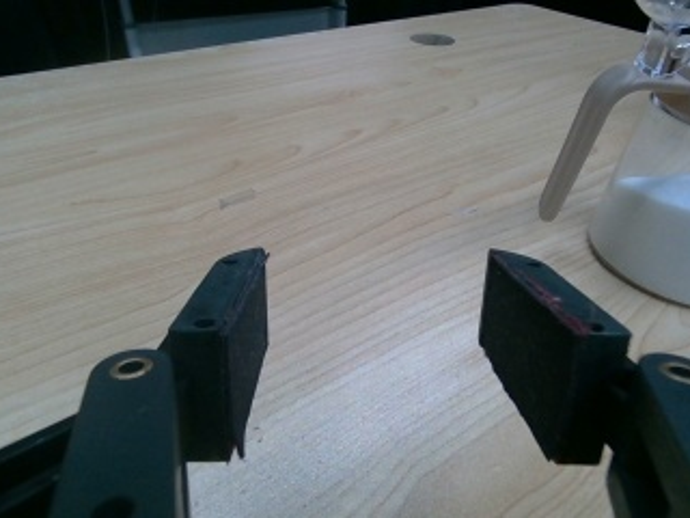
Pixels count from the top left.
Of point (578, 357) and point (514, 236), the shallower in depth is point (578, 357).
The distance between the lens and point (22, 59) is 121.8cm.
Of point (22, 106) and point (14, 72), the more distant from the viewpoint is point (14, 72).
The real-world distance between point (356, 87) and point (578, 357) is approximately 36.5cm.
Between point (356, 87) and point (520, 389), the one that comes first in depth is point (520, 389).
The distance separating point (22, 106) and point (14, 72) is roughly 118.0cm.
A straight line from point (22, 59) to point (520, 389) would be 154.7cm long.
